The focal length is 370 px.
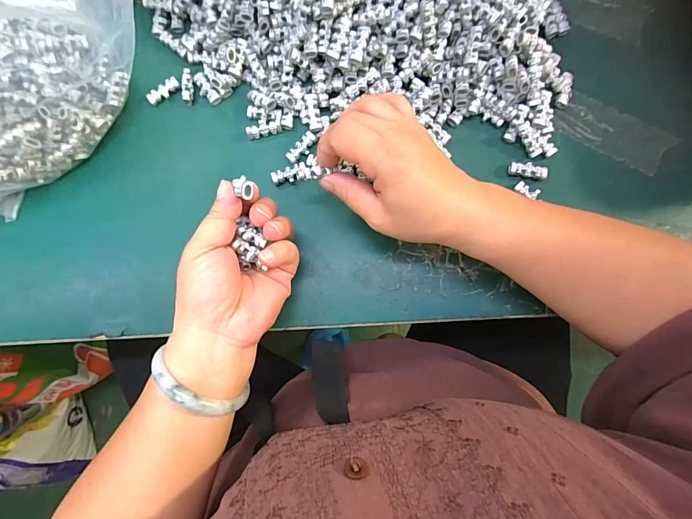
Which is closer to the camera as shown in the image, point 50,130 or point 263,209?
point 263,209

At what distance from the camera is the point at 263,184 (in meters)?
0.32

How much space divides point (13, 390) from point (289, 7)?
82.8 cm

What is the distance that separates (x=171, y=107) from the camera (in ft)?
1.07

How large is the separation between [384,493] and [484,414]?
80 millimetres

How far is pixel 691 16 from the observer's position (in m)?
0.33

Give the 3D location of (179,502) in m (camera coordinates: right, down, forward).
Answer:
(-0.107, 0.156, 0.236)

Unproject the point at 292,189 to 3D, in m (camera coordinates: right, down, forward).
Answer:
(-0.046, -0.060, 0.316)

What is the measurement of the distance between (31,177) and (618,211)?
0.49 metres

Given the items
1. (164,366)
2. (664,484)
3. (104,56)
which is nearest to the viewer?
(664,484)

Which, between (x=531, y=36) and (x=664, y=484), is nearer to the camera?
(x=664, y=484)

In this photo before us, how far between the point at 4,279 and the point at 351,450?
1.022 ft

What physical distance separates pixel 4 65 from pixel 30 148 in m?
0.06

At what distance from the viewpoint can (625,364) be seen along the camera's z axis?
257 millimetres

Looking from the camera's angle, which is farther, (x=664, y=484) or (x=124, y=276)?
(x=124, y=276)

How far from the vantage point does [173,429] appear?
231 mm

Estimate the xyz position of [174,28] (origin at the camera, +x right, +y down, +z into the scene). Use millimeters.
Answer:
(-156, -210, 334)

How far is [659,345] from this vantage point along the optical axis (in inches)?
9.28

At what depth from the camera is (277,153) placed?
31.8 centimetres

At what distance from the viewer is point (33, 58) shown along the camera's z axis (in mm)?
288

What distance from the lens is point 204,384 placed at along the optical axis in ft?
0.76

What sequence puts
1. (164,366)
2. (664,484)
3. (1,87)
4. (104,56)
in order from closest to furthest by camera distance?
(664,484) → (164,366) → (1,87) → (104,56)

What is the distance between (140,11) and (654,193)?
18.76 inches
